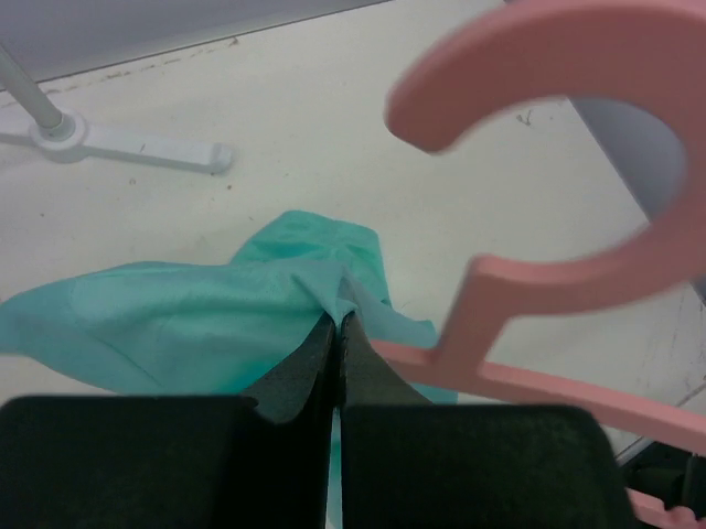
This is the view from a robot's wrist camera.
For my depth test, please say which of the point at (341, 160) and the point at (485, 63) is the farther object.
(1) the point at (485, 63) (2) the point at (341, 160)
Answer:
2
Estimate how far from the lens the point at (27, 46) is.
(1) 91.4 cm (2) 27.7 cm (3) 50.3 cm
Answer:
3
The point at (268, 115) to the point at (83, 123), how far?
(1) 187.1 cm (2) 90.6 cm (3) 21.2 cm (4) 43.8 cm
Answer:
3
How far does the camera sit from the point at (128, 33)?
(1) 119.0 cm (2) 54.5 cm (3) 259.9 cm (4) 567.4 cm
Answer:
2
